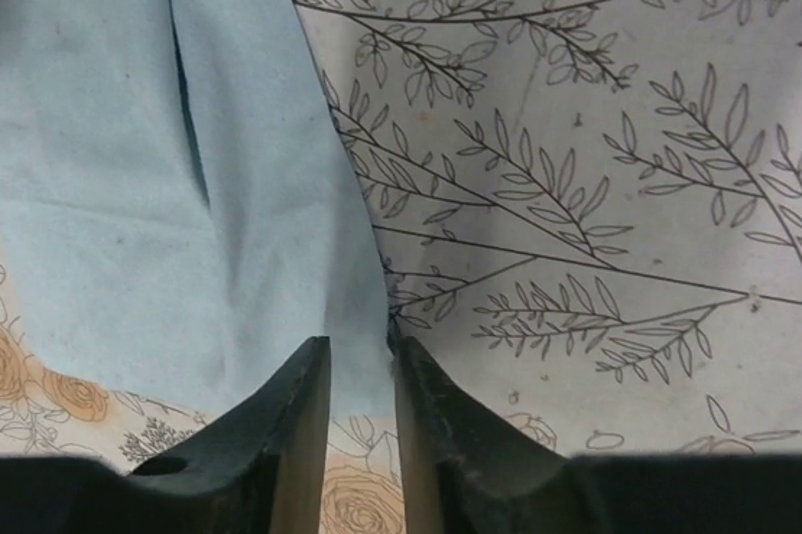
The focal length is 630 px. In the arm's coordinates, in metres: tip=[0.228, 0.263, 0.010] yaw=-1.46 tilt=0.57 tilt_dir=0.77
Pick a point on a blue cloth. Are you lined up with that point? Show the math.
Blue cloth: at (168, 181)
Going straight down, the gripper lands at: (370, 338)
Gap right in the picture ≈ -0.053 m
Gap up in the picture ≈ 0.035 m
Picture right, in the arm's axes = (cos(yaw), sin(yaw)) = (cos(-1.46), sin(-1.46)) = (0.111, -0.994)
Picture up, in the arm's axes = (-sin(yaw), cos(yaw)) = (0.994, 0.111)
Move = gap right · picture right + gap up · picture up = -0.053 · (0.111, -0.994) + 0.035 · (0.994, 0.111) = (0.029, 0.057) m
Goal = tip + move = (0.228, 0.263) + (0.029, 0.057) = (0.257, 0.320) m
Distance to move = √(0.029² + 0.057²) = 0.064 m
Lined up (within 0.02 m)? 0.064 ≥ 0.02, so no
